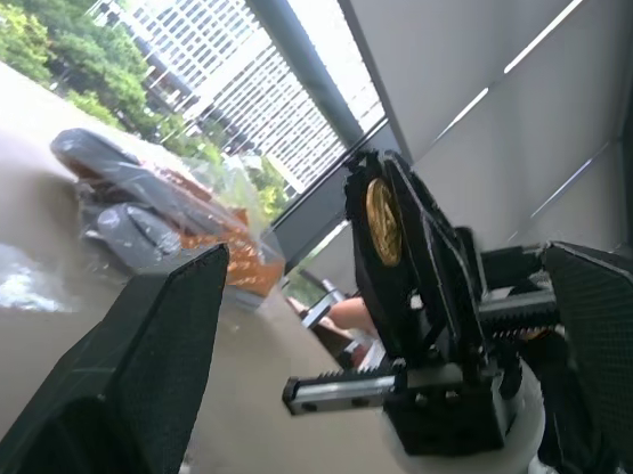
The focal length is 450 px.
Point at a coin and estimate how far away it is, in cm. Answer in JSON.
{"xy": [380, 220], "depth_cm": 12.8}
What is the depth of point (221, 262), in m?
0.099
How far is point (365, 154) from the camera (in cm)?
12.7
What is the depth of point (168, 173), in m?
0.441
